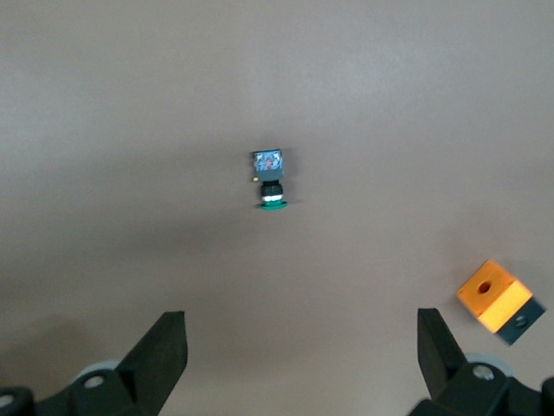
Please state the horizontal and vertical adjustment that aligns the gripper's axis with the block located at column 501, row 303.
Right: 24.2 cm, down: 15.2 cm.

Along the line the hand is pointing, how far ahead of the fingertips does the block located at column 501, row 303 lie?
33.5 cm.

